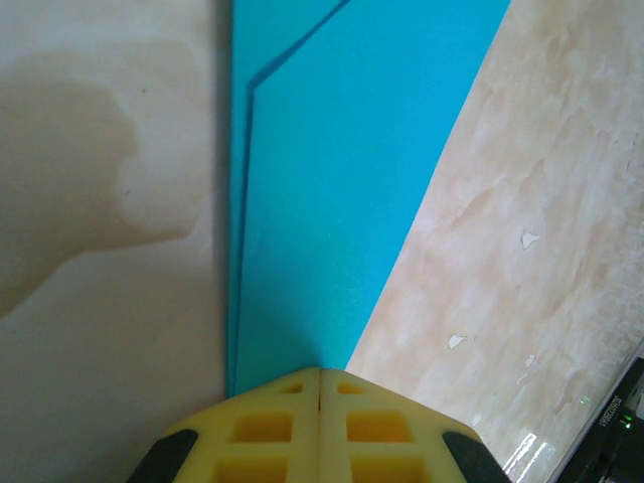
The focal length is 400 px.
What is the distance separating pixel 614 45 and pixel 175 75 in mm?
183

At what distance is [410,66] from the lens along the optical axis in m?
0.085

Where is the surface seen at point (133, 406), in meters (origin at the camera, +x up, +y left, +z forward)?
(-0.028, 0.031, 0.067)

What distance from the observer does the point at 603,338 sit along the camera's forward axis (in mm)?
279

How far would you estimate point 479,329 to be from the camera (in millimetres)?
146

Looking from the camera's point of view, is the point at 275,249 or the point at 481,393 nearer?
the point at 275,249

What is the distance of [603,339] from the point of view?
0.280 m

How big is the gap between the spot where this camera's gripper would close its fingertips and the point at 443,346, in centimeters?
5.6

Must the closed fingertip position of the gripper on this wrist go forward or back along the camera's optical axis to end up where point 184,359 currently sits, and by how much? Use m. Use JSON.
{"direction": "back", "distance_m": 0.023}

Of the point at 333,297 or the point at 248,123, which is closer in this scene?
the point at 248,123

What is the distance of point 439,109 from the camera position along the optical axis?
0.097 meters

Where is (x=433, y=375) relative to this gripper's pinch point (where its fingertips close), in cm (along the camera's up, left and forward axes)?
(-0.9, -3.9, 3.8)

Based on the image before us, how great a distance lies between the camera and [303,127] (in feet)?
0.234

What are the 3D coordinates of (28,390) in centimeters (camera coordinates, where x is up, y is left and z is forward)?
(-2.1, 4.1, 5.6)

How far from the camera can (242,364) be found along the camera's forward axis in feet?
0.256

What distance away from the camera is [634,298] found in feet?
1.032

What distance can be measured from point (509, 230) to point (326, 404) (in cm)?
10.2

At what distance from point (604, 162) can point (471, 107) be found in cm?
12.5

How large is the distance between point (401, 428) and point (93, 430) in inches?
2.04

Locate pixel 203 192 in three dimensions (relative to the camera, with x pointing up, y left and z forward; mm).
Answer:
(9, 18, 65)

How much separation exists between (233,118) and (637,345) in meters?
0.468

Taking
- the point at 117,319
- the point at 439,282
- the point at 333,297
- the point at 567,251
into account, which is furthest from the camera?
the point at 567,251

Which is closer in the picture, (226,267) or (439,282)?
(226,267)

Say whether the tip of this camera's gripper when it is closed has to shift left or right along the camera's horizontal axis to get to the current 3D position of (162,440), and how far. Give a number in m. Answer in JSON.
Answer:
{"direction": "left", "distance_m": 0.025}

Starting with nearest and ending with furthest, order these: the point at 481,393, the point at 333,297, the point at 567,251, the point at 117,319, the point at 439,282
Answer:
the point at 117,319 → the point at 333,297 → the point at 439,282 → the point at 481,393 → the point at 567,251

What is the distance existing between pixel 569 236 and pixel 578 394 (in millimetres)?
158

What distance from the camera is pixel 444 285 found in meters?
0.122
